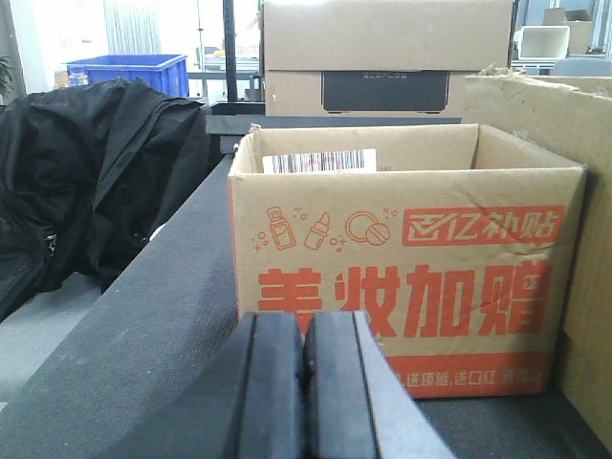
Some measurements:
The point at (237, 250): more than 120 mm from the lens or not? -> Yes
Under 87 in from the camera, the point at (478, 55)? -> Yes
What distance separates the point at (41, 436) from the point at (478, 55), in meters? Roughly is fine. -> 0.90 m
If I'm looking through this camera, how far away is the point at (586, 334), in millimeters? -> 281 mm
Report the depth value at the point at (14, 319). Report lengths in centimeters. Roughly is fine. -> 96 cm
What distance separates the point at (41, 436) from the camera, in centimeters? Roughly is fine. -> 29 cm
